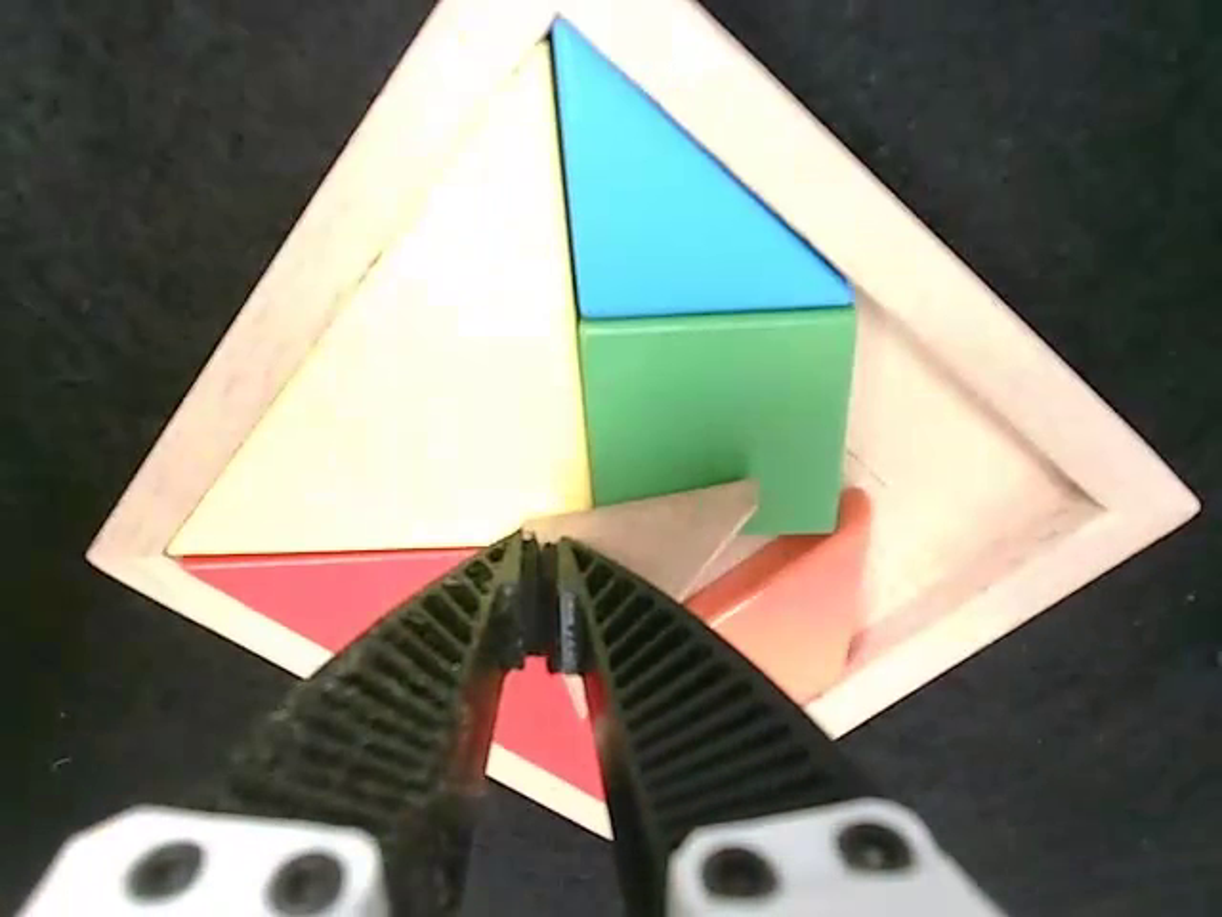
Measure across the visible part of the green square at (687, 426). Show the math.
Real span ~ 3.7 cm
Edge pixels: (588, 432), (845, 419)
Span in the image = sqrt((845 - 588)**2 + (432 - 419)**2) = 257 px
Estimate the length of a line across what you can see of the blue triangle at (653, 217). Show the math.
Real span ~ 2.4 cm
Edge pixels: (579, 297), (710, 156)
Span in the image = sqrt((710 - 579)**2 + (297 - 156)**2) = 192 px
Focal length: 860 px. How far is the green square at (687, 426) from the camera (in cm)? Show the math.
Depth = focal length * real span / span in the image = 860 * 3.7 / 257 = 12.4 cm
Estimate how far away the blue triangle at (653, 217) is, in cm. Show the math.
Depth = focal length * real span / span in the image = 860 * 2.4 / 192 = 10.8 cm
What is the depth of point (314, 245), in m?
0.115
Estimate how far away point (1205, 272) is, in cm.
11.6
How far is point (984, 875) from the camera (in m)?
0.193
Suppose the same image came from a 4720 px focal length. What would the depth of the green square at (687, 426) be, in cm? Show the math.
Depth = focal length * real span / span in the image = 4720 * 3.7 / 257 = 68.0 cm
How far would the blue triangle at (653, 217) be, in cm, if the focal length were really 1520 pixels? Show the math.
Depth = focal length * real span / span in the image = 1520 * 2.4 / 192 = 19.0 cm
